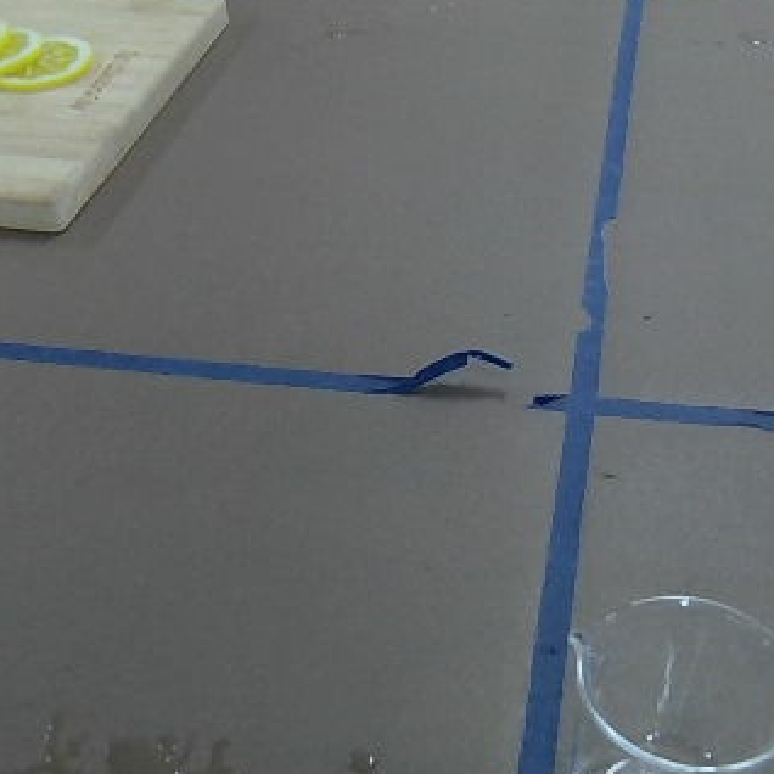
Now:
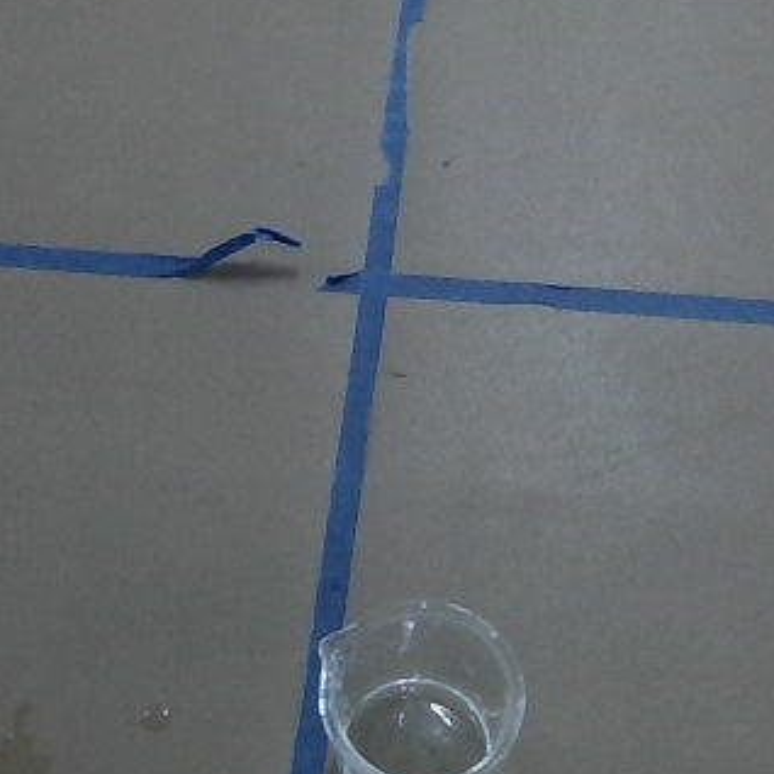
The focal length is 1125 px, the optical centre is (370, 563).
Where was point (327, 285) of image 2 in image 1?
[534, 404]
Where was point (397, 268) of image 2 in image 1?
[604, 393]
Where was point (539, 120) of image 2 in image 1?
[731, 290]
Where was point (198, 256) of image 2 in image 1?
[410, 376]
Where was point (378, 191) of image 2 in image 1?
[581, 335]
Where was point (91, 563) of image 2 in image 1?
[299, 617]
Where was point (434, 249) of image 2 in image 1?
[639, 380]
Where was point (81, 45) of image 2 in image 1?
[307, 228]
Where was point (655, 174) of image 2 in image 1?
out of view
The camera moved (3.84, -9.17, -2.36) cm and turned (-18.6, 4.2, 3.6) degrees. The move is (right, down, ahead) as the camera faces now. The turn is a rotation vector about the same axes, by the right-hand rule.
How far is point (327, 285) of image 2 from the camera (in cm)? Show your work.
In image 1: (534, 404)
Lens distortion: small
Without the rotation = (534, 404) rotated by (18.6, -4.2, -3.6) degrees = (439, -7)
Disparity in y = -7 − 285 = -292 px
Pixels from centre = -7 − 563 = -570 px
Depth = (focal length × move down − pixels from centre × move ahead) ÷ disparity = (1125 × (-9.17) − (-570) × (-2.36)) ÷ (-292) = (-10316.25 − 1345.2) ÷ (-292) = -11661.45 ÷ (-292) = 39.9 cm
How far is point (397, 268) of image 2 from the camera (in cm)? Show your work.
In image 1: (604, 393)
Lens distortion: small
Without the rotation = (604, 393) rotated by (18.6, -4.2, -3.6) degrees = (515, -24)
Disparity in y = -24 − 268 = -292 px
Pixels from centre = -24 − 563 = -587 px
Depth = (focal length × move down − pixels from centre × move ahead) ÷ disparity = (1125 × (-9.17) − (-587) × (-2.36)) ÷ (-292) = (-10316.25 − 1385.32) ÷ (-292) = -11701.57 ÷ (-292) = 40.1 cm
